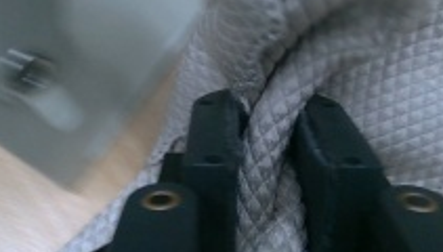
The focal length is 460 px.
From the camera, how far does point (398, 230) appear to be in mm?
61

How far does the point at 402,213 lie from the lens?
2.53 inches

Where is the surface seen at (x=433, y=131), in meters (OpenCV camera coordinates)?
(0.046, 0.001, 0.099)

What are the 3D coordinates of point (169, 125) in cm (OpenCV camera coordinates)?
(-1.2, 0.0, 10.9)

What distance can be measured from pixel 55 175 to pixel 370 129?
80 millimetres

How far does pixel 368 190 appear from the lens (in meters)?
0.071

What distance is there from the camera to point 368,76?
101mm

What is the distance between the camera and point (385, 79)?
10.1 centimetres

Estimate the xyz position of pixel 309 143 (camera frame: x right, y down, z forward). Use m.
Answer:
(0.016, 0.003, 0.082)

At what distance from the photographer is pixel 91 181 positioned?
119mm

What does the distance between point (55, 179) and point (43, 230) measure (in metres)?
0.013

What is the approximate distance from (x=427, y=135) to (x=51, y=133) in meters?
0.096

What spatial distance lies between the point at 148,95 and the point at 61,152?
0.028 meters

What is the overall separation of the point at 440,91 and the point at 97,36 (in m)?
0.096

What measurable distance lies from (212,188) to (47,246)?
0.062m

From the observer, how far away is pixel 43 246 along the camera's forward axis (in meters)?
0.113

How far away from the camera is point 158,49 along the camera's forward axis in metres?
0.134

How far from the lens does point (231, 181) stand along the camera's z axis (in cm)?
7.2
